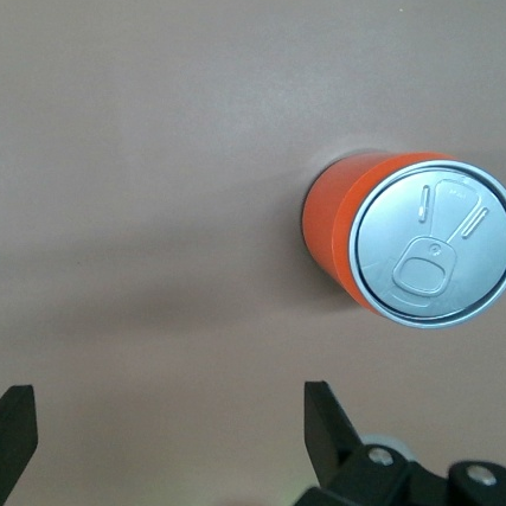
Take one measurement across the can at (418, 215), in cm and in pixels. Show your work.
True size ≈ 16.6 cm
Edges: (377, 312), (445, 154)
Apparent size = sqrt((445 - 377)^2 + (312 - 154)^2) = 172 px
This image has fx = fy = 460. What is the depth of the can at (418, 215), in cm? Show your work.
Distance = focal length * true size / apparent size = 460 * 16.6 / 172 = 44.4 cm
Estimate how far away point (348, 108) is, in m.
0.626
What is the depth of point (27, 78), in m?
0.641
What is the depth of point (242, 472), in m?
0.707
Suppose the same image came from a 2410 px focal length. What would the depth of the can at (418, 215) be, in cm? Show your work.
Distance = focal length * true size / apparent size = 2410 * 16.6 / 172 = 232.6 cm
